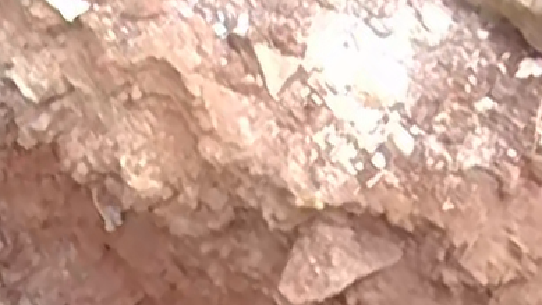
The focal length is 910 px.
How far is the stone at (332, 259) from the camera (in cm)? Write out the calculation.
Opposite edges: (280, 296), (387, 238)
True size ~ 5.6 cm
Size in the image = sqrt((387 - 280)**2 + (296 - 238)**2) = 122 px
Depth = focal length * true size / size in the image = 910 * 5.6 / 122 = 41.8 cm
